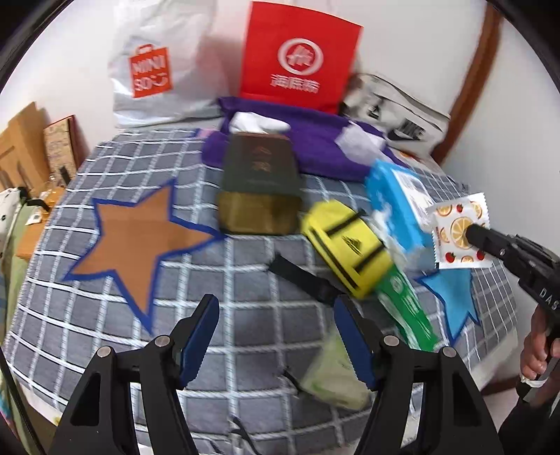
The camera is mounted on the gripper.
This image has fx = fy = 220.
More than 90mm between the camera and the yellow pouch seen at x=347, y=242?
Yes.
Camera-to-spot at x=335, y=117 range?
Looks like 414mm.
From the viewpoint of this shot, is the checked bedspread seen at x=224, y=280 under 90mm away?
No.
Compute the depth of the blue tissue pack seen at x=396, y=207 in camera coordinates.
Somewhere near 235mm.
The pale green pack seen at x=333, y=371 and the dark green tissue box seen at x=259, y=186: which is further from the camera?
The dark green tissue box is further.
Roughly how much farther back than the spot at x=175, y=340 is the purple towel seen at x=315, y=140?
Looks like 306mm.
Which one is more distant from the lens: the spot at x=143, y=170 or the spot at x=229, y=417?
The spot at x=143, y=170, it's more distant.
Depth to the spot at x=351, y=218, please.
I'd estimate 239mm.
